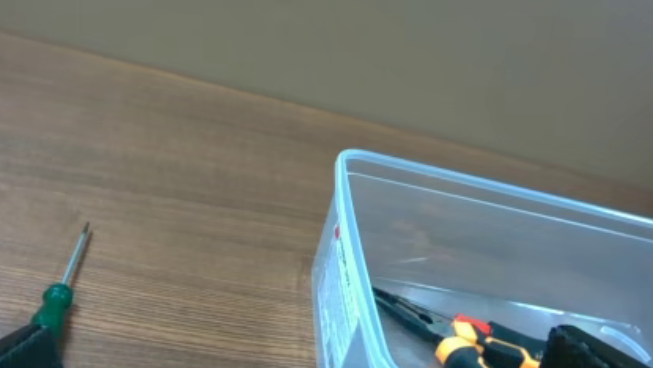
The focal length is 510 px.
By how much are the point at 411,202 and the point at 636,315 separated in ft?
0.757

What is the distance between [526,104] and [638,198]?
213mm

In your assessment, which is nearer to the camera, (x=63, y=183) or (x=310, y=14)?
(x=63, y=183)

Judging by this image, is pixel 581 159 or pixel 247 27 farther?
pixel 581 159

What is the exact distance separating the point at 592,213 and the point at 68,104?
1.481 feet

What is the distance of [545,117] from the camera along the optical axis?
2.169 ft

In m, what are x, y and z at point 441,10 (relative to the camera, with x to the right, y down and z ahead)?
(0.129, -0.196, 0.576)

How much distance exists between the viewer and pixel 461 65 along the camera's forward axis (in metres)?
0.614

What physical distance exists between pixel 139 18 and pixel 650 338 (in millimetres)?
579

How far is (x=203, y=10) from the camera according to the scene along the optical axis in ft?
1.819

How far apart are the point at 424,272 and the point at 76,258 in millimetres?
245

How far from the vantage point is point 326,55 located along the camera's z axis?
1.950 ft

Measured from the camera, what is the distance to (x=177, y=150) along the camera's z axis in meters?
0.452

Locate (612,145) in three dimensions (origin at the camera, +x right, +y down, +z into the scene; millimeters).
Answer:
(381, -52, 693)

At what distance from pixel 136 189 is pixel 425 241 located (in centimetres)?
22.3

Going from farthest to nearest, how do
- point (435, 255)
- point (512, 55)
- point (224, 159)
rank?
point (512, 55) > point (224, 159) > point (435, 255)

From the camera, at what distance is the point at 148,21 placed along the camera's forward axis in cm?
55.6

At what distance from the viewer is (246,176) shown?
17.83 inches

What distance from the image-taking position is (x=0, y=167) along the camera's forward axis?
1.185 ft

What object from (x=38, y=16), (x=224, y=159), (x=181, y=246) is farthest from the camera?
(x=38, y=16)

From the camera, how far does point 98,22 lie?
1.808 feet

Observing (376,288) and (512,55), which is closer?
(376,288)

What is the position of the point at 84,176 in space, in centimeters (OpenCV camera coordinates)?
(-18.6, -0.5, 38.2)
